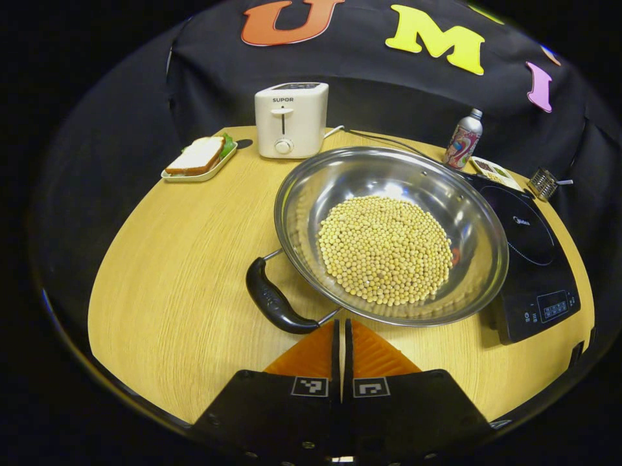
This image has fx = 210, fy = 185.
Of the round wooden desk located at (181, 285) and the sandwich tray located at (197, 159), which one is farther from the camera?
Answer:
sandwich tray
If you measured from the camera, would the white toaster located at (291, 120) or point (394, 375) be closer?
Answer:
point (394, 375)
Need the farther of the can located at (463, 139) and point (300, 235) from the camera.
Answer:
can located at (463, 139)
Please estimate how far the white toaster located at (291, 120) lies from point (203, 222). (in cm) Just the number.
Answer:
23.4
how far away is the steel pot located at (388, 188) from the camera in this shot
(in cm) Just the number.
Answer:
28.7
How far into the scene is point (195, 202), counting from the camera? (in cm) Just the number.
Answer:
30.5
